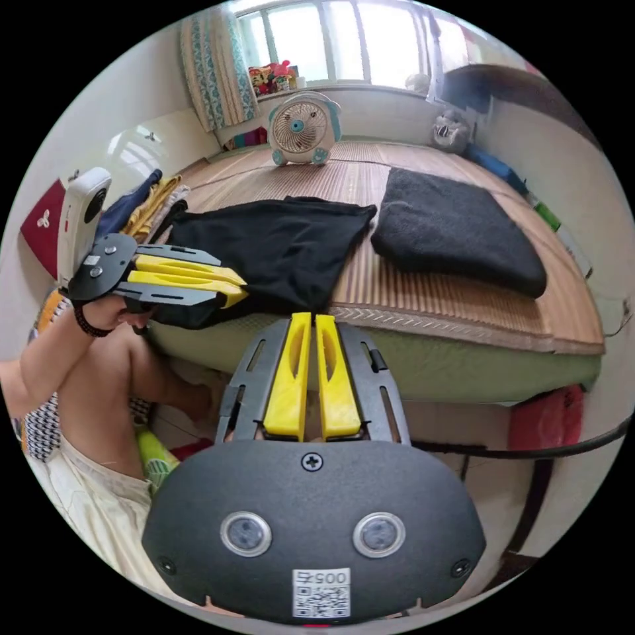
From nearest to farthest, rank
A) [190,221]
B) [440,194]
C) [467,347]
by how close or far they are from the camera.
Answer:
[467,347], [440,194], [190,221]

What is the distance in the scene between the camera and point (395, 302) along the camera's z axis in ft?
0.794

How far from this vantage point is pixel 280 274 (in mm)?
288

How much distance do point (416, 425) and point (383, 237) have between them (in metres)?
0.698

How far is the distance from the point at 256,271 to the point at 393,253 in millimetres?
221

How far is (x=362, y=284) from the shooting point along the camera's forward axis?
0.264 metres

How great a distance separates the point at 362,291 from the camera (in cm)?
25.8

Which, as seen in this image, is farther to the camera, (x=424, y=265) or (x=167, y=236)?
(x=167, y=236)

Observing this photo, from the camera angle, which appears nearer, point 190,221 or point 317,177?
point 190,221

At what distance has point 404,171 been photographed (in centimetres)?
35.2

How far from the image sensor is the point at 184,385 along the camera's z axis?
0.525 m

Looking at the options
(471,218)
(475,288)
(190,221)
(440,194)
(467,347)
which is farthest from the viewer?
(190,221)

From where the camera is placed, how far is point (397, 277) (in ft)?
0.864

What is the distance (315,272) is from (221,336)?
0.188 meters

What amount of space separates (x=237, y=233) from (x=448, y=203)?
1.582 ft

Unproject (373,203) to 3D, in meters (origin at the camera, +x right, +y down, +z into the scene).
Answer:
(0.128, -0.280, 0.380)

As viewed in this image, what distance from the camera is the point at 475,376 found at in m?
0.216

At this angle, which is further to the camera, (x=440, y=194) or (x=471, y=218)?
(x=440, y=194)

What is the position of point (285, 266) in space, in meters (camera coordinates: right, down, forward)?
(-0.056, -0.089, 0.295)

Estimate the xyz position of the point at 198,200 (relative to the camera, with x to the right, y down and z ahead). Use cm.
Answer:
(-48.4, -48.2, 55.7)

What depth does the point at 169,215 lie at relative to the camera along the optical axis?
1.506 ft

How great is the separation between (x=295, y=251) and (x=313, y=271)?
0.062m

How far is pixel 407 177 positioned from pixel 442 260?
0.949ft
